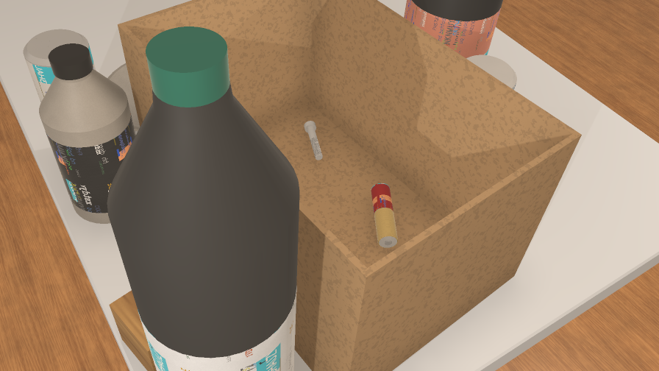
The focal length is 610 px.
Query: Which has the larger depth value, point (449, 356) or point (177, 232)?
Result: Point (449, 356).
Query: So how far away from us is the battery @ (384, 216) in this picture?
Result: 56.3cm.
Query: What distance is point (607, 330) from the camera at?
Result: 142.1cm.
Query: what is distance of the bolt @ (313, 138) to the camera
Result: 64.1cm.
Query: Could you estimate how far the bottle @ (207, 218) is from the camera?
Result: 25.0cm.
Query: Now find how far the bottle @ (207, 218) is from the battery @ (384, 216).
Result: 32.8cm.
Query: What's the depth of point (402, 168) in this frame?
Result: 60.8cm.
